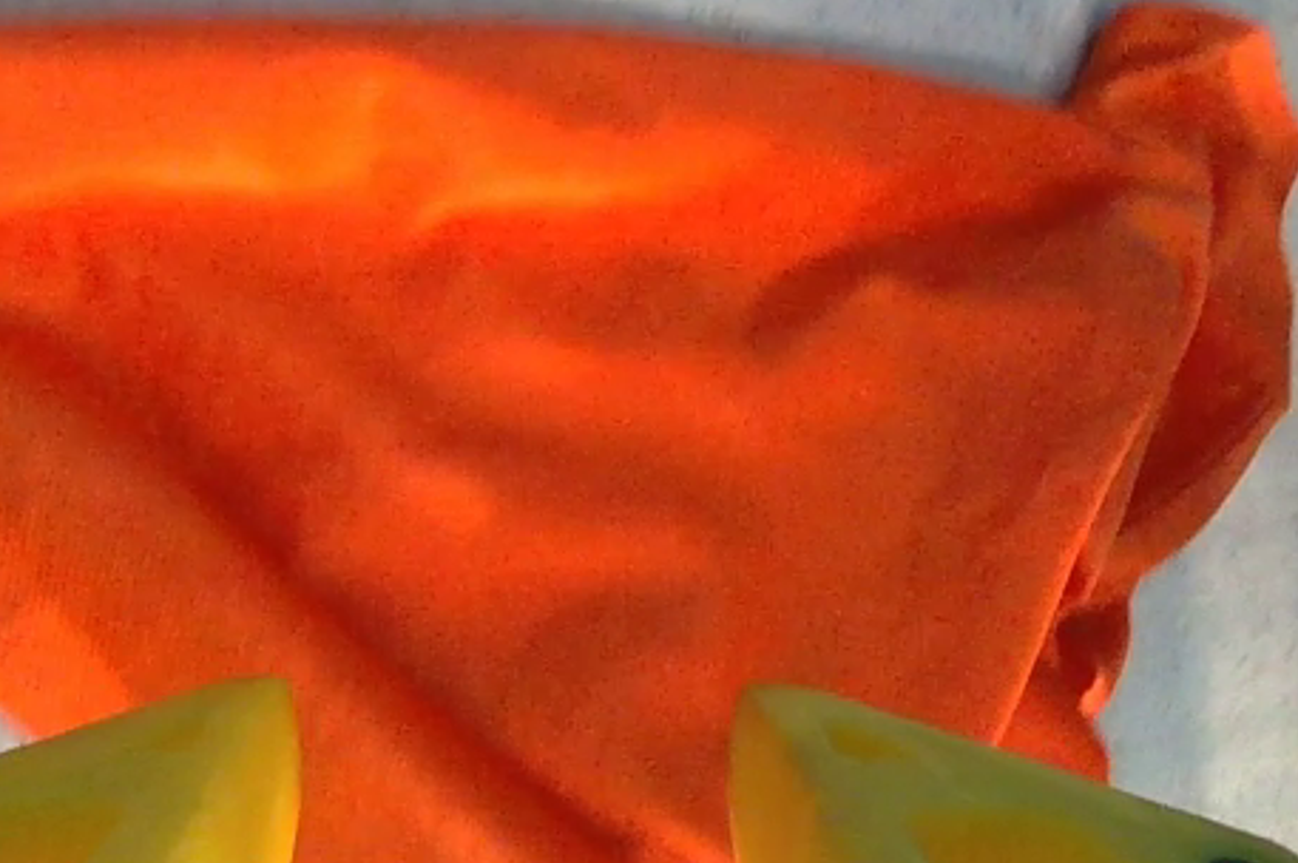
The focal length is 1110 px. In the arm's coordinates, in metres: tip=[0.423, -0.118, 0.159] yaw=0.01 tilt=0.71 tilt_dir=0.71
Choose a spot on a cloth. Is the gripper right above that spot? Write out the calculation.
Cloth: pixel (512, 387)
Going straight down, the gripper lands at: (136, 508)
Error right in the image ≈ 0.087 m
Error up in the image ≈ 0.017 m
Image right, in the arm's axes = (cos(yaw), sin(yaw)) = (cos(0.01), sin(0.01)) = (1.000, 0.010)
Image up, in the arm's axes = (-sin(yaw), cos(yaw)) = (-0.010, 1.000)
Move = error right × image right + error up × image up = 0.087 × (1.000, 0.010) + 0.017 × (-0.010, 1.000) = (0.087, 0.018) m
New position = tip + move = (0.423, -0.118) + (0.087, 0.018) = (0.510, -0.100) m
Length of the move = √(0.087² + 0.018²) = 0.089 m
Lined up (within 0.02 m)? 0.089 ≥ 0.02, so no
